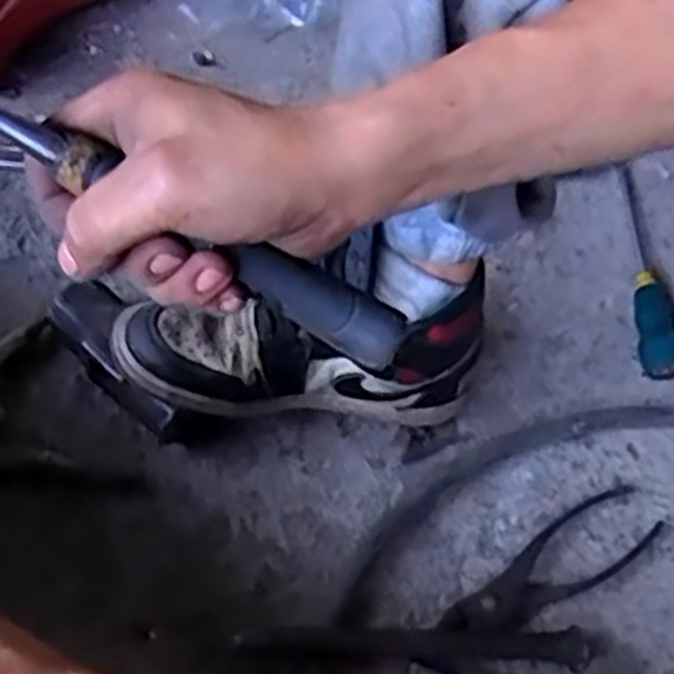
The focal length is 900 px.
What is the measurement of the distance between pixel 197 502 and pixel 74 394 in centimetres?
13.5

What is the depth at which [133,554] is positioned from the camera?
0.623 metres

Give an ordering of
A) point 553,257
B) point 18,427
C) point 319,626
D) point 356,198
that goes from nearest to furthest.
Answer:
point 356,198, point 319,626, point 18,427, point 553,257

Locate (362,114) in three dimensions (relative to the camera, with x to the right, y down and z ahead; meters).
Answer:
(0.008, -0.077, 0.326)

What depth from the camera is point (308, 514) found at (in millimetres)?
654

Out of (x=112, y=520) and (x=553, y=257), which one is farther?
(x=553, y=257)

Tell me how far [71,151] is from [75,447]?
384mm

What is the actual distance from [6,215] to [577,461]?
509mm

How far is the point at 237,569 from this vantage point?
2.048 feet

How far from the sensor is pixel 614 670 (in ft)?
2.069

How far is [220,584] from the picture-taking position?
2.025 ft

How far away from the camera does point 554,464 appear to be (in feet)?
2.322

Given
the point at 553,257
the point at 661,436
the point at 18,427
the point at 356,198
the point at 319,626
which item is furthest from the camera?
the point at 553,257

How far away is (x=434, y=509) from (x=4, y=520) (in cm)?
31.3

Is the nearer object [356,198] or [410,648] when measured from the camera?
[356,198]

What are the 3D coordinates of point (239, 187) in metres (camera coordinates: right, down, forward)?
(-0.034, -0.049, 0.307)

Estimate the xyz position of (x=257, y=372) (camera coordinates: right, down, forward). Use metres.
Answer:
(-0.055, 0.026, 0.607)

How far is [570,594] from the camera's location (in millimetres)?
653

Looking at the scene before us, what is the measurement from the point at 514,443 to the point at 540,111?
1.316ft

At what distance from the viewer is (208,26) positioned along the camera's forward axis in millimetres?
872

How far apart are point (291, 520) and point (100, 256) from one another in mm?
371

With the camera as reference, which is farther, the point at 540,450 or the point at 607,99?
the point at 540,450

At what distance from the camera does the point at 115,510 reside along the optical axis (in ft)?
2.091
